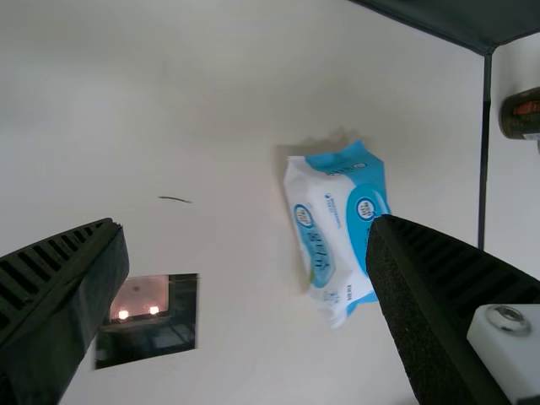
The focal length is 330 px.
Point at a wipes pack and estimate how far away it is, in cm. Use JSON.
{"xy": [325, 237], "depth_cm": 25.0}
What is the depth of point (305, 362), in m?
0.302
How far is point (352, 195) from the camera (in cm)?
24.8
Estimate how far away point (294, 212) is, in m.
0.269
